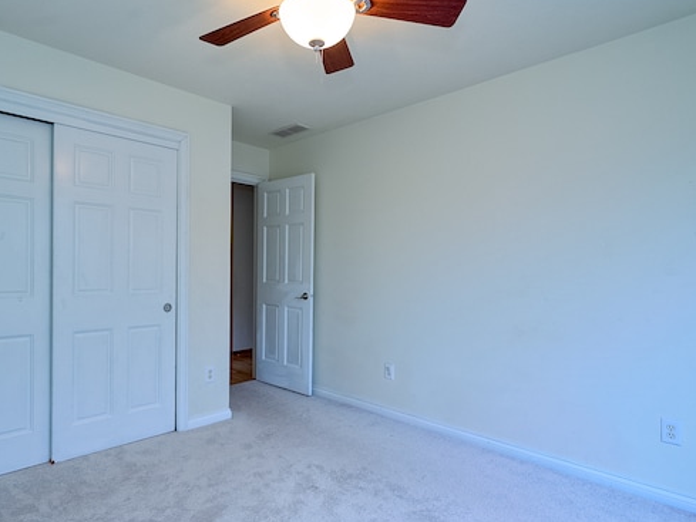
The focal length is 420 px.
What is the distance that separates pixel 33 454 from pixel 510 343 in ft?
9.94

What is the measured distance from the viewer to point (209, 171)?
317cm

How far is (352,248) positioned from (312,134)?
3.86 ft

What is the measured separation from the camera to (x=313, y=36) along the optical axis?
1450 mm

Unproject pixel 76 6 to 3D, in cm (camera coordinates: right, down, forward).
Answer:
(-134, -125, 201)

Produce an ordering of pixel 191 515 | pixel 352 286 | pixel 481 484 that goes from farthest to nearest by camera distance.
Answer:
pixel 352 286
pixel 481 484
pixel 191 515

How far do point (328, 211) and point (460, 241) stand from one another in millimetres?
1355

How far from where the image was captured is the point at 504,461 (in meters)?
2.73

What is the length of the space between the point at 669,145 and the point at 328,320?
106 inches

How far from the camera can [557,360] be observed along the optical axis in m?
2.67

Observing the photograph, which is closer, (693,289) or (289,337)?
(693,289)

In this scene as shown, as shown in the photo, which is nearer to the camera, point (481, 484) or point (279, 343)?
point (481, 484)

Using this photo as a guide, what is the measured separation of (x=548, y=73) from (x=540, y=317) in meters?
1.50

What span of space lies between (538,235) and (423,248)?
0.82 m

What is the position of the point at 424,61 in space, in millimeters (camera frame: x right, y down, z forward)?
(454, -1201, 2642)

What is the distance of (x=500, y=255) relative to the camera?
2.91 m

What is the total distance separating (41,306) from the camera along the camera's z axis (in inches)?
94.1

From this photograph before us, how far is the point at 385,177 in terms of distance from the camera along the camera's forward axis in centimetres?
355

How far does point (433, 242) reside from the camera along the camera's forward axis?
3247 mm

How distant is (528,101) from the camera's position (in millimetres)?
2801

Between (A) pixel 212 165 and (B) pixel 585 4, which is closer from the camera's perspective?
(B) pixel 585 4

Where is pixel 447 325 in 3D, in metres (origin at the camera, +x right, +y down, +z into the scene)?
(0.72, 0.47, 3.16)

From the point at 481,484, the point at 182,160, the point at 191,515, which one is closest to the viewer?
the point at 191,515
